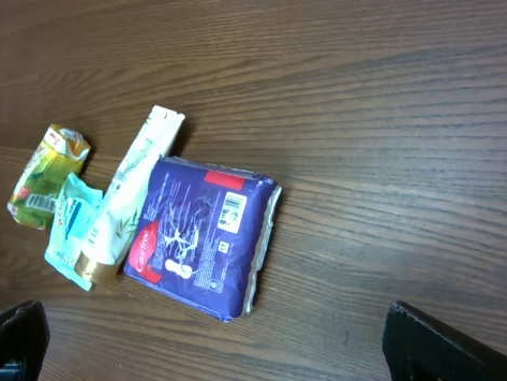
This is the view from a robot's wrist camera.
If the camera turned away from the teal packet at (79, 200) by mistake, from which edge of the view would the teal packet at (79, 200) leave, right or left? left
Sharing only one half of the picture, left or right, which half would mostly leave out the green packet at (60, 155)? right
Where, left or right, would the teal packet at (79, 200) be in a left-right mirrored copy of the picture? right
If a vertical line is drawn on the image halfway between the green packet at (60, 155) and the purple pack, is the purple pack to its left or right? right
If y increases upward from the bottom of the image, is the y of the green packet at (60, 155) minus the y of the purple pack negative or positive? positive
